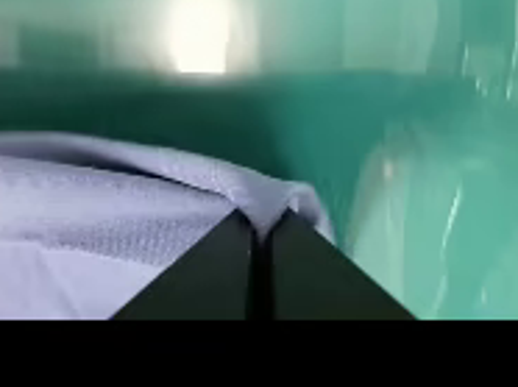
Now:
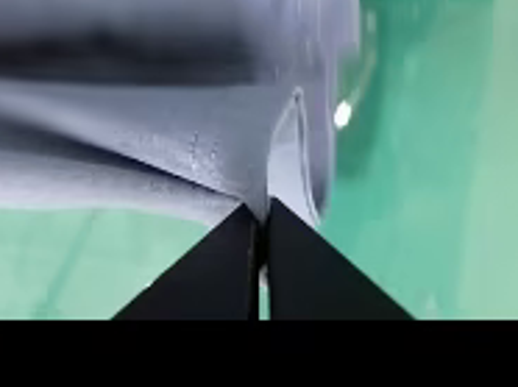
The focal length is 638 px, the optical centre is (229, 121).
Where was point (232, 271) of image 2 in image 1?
on the gripper
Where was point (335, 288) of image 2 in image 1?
on the gripper
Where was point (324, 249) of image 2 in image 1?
on the gripper
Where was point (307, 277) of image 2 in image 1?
on the gripper
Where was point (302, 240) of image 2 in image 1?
on the gripper
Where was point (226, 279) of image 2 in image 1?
on the gripper
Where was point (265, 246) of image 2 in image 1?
on the gripper
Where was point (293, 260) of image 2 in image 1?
on the gripper
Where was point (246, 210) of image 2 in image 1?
on the gripper
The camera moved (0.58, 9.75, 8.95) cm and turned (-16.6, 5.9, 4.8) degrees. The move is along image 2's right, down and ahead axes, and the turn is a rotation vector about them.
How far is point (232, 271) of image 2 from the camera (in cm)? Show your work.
In image 1: it moves with the camera, so can't triangulate
Depth ≈ 12.2 cm
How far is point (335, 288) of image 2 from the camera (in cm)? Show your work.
In image 1: it moves with the camera, so can't triangulate
Depth ≈ 11.3 cm
